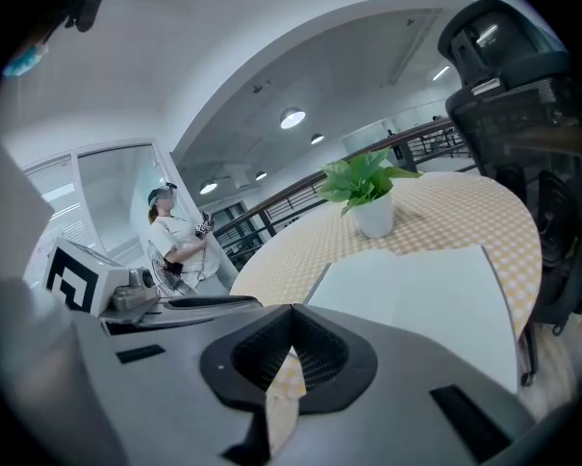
Operator: Tell me how far into the scene the point at x=176, y=149 sits, measured from the camera. [centimetres] Digits only.
Robot: 135
Operator: What's the camera depth reading for the point at x=194, y=120? [centimetres] Digits only.
Robot: 112
Operator: The point at x=176, y=149 and the point at x=291, y=117: distance? [centimetres] Digits only.
Robot: 188
Operator: i need the depth for the point at x=245, y=111
[centimetres] Digits only.
Robot: 262
Operator: So how far away from us is the point at x=409, y=311 in this picture? [centimetres] Digits only.
Robot: 13
Operator: How far is the point at x=405, y=116 from me, looking through this camera? [centimetres] Digits only.
Robot: 340
Operator: Checking: how far is the point at x=291, y=117 from my camera right now? [centimetres] Digits only.
Robot: 214
